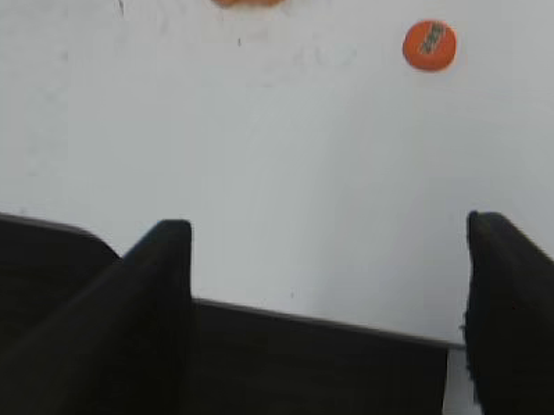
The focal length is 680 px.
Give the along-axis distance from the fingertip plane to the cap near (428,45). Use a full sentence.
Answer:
The forward distance from the fingertips along the gripper's pointing direction to the cap near (428,45) is 25.3 centimeters.
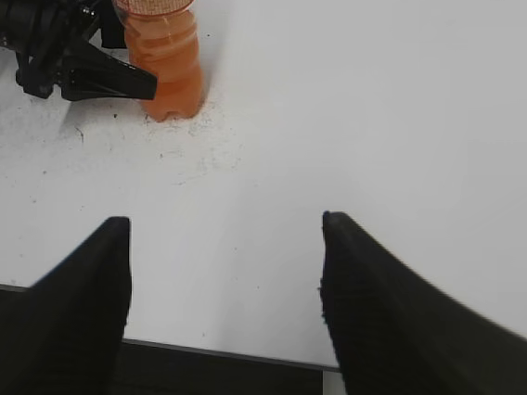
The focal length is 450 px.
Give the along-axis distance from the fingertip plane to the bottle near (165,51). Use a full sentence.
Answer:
The forward distance from the fingertips along the gripper's pointing direction to the bottle near (165,51) is 22.3 centimeters.
